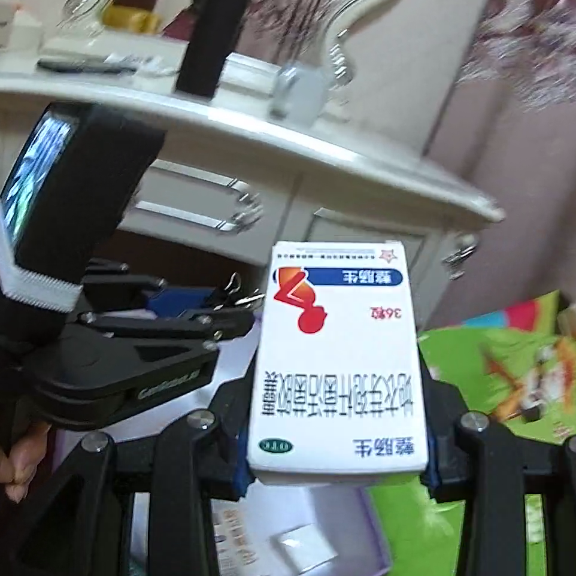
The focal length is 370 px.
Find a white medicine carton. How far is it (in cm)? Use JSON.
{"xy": [337, 360], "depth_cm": 9.5}
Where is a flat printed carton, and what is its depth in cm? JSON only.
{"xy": [239, 546], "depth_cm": 25.7}
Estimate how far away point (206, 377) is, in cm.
14.4
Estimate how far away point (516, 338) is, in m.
0.44
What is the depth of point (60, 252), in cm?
8.3
